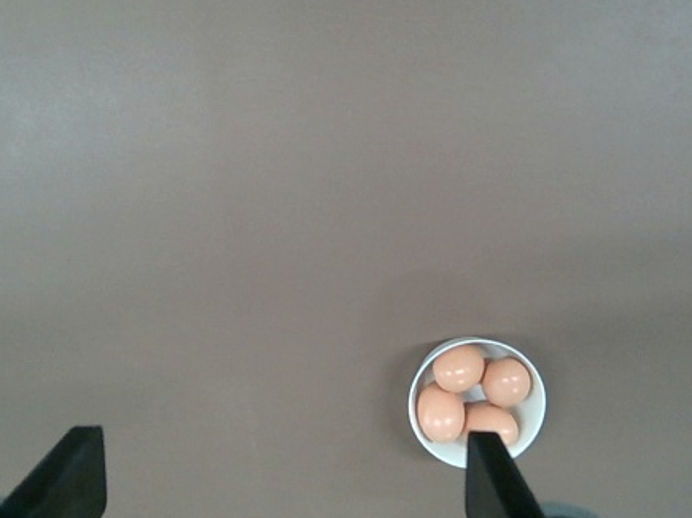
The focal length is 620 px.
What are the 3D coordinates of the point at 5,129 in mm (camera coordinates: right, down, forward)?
(-314, -119, 551)

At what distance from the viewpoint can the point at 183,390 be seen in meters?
0.59

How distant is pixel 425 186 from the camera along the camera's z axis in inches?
21.92

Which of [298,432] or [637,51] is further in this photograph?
[298,432]

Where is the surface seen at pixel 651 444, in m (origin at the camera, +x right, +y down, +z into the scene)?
(0.289, 0.175, 0.599)

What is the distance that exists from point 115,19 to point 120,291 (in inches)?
9.81

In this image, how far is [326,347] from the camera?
585mm

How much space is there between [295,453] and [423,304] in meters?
0.19

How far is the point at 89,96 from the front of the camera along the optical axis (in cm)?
54.4

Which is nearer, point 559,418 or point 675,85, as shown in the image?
point 675,85

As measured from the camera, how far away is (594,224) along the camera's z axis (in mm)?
562

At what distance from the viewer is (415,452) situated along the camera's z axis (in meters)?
0.60

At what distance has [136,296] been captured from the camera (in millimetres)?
578

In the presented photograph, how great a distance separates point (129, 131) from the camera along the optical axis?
550 millimetres

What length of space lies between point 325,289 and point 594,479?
0.32 meters

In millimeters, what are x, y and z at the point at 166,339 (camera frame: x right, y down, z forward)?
(-171, 76, 586)

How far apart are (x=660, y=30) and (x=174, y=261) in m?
0.48

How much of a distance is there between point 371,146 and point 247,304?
0.610 ft

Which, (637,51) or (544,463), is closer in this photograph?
(637,51)

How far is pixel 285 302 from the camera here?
22.75 inches

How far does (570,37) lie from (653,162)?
0.443 ft
